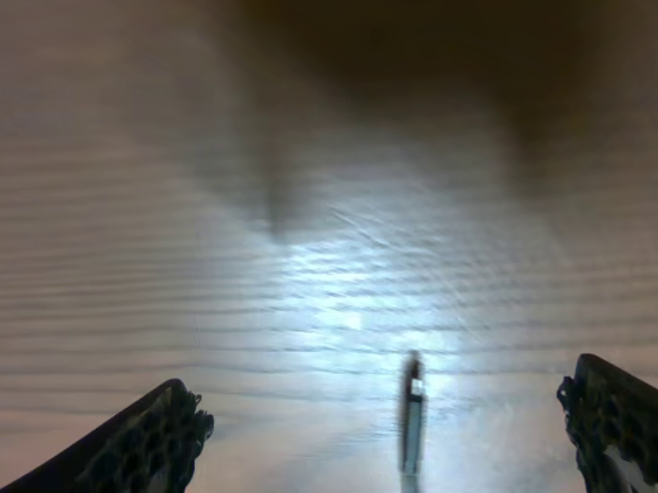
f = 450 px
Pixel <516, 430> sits 16 centimeters from the camera.
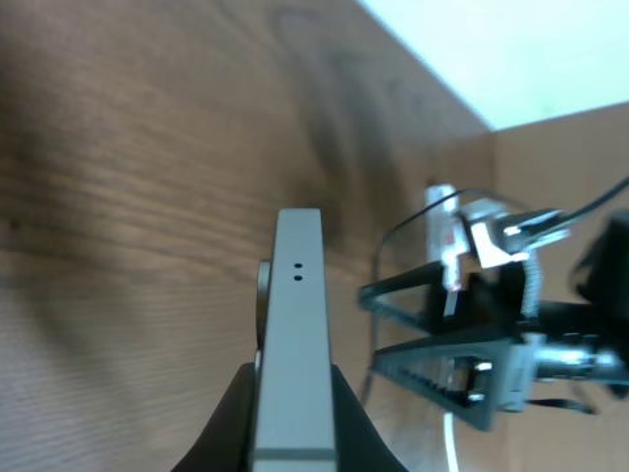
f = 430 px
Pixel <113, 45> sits 27 centimeters from the camera.
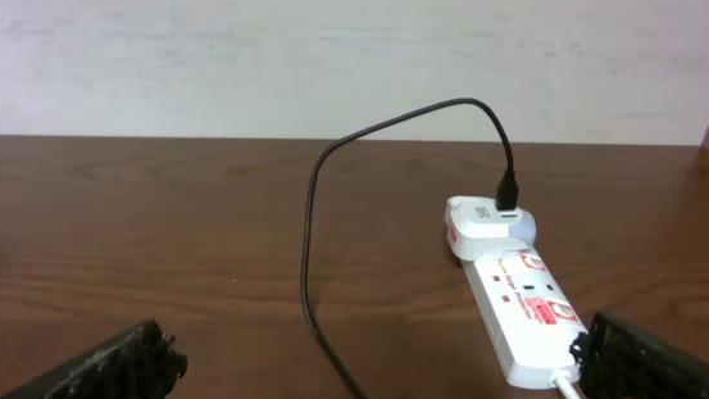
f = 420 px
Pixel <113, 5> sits 53 centimeters from the camera.
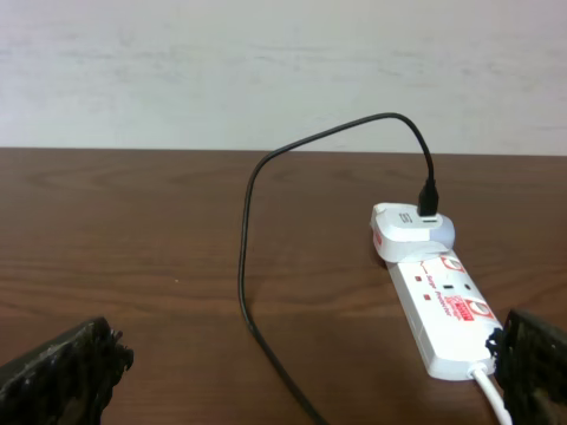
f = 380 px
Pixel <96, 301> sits 33 centimeters from the camera.
